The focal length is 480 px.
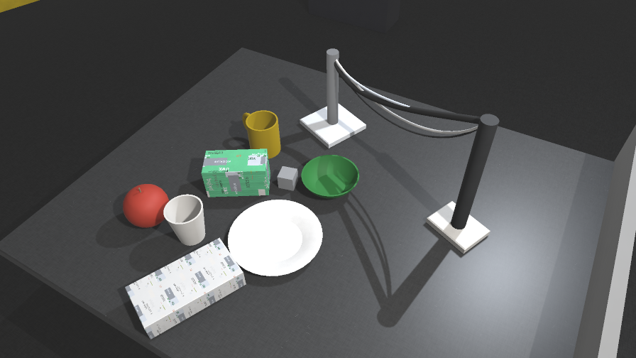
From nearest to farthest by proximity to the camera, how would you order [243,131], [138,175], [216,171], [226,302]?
[226,302], [216,171], [138,175], [243,131]

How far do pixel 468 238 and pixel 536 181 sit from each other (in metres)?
0.228

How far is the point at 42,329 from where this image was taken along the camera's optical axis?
1.757 metres

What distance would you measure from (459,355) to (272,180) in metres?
0.481

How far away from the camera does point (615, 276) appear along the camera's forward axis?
682mm

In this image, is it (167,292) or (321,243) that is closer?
(167,292)

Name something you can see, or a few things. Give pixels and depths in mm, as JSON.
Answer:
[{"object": "bowl", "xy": [330, 176], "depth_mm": 984}, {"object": "cube", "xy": [287, 178], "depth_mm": 944}, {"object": "cup", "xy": [184, 213], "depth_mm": 884}, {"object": "box", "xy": [184, 287], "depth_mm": 773}]

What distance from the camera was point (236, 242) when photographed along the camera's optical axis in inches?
34.00

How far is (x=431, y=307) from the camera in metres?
0.781

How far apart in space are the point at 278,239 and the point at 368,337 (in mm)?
240

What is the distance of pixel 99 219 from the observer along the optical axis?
0.925 metres

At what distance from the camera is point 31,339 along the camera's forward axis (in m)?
1.731

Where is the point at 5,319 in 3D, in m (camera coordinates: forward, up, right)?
(1.788, -0.523, -1.162)

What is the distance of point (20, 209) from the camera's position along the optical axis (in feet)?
7.089

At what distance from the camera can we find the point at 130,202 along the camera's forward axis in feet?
2.822

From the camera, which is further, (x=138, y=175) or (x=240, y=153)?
(x=138, y=175)

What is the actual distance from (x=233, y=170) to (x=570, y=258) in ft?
2.045

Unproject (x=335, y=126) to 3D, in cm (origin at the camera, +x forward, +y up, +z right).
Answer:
(107.5, 11.7, 3.9)
